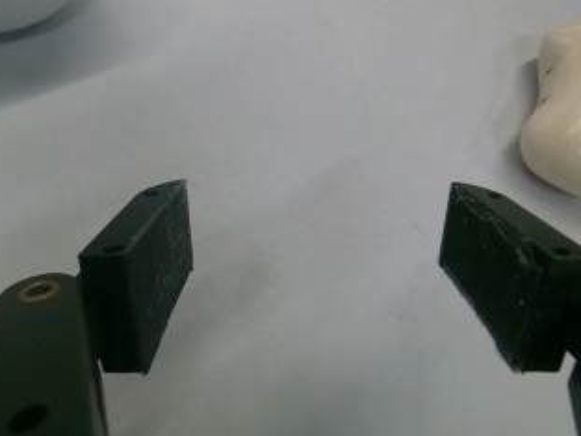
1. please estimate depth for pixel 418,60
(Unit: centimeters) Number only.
19.9
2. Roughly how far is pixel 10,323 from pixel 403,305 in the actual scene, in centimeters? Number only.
12.2
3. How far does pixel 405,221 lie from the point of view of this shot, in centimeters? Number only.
16.2
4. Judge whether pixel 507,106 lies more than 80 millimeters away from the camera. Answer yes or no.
Yes.
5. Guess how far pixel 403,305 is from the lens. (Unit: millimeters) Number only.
149
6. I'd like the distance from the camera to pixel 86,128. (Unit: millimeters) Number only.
151
